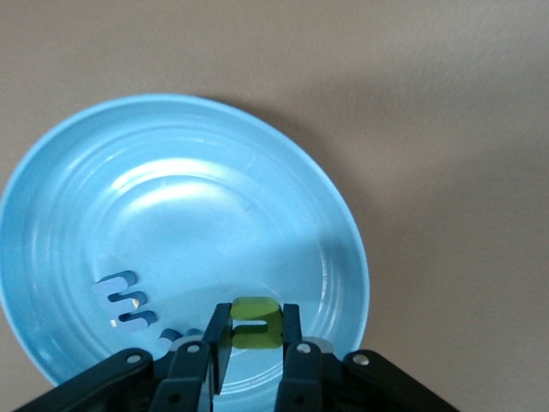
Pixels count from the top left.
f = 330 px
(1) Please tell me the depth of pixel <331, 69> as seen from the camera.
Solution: Pixel <331, 69> appears at a camera distance of 16.8 cm.
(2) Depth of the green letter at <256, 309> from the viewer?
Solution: Judging by eye, the green letter at <256, 309> is 14.2 cm from the camera.
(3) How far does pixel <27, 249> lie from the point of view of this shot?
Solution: Along the camera's viewing axis, pixel <27, 249> is 18.5 cm out.
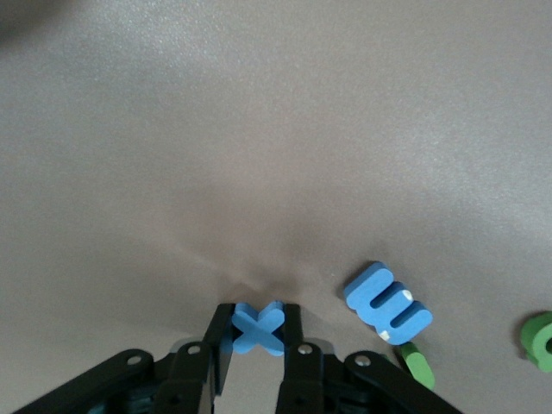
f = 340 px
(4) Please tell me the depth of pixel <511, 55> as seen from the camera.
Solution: Pixel <511, 55> appears at a camera distance of 13.0 cm.
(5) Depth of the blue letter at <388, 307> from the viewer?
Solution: Judging by eye, the blue letter at <388, 307> is 14.8 cm from the camera.
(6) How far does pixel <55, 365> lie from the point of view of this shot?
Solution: Along the camera's viewing axis, pixel <55, 365> is 16.5 cm out.
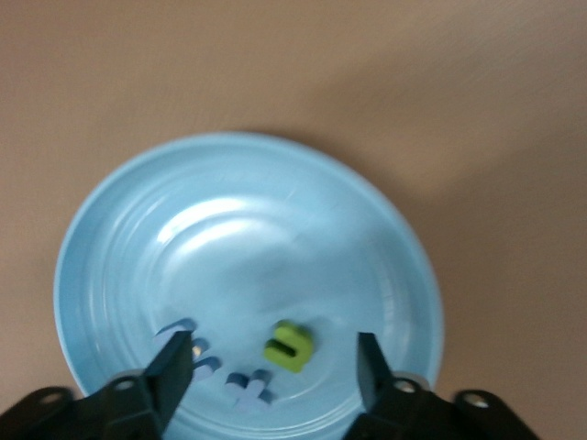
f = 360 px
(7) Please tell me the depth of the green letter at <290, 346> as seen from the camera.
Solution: The green letter at <290, 346> appears at a camera distance of 19.6 cm.
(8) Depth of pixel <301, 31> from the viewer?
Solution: Judging by eye, pixel <301, 31> is 16.9 cm from the camera.
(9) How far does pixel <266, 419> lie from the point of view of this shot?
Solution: Along the camera's viewing axis, pixel <266, 419> is 21.4 cm out.
